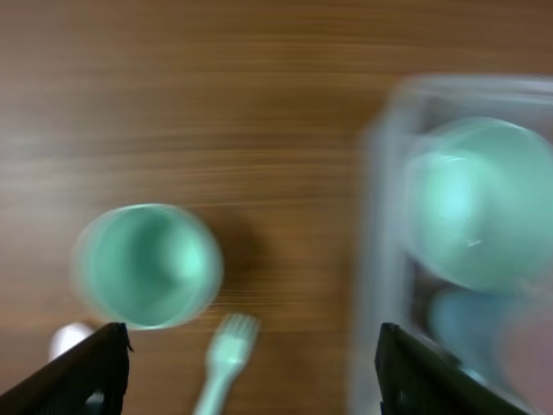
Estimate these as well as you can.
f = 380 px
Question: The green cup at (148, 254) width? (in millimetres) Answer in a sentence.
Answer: The true width of the green cup at (148, 254) is 74 mm.

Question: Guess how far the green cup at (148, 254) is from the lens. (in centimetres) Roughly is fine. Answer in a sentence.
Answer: The green cup at (148, 254) appears at a camera distance of 27 cm.

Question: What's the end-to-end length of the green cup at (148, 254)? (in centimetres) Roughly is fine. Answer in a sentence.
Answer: In real life, the green cup at (148, 254) is about 12 cm long.

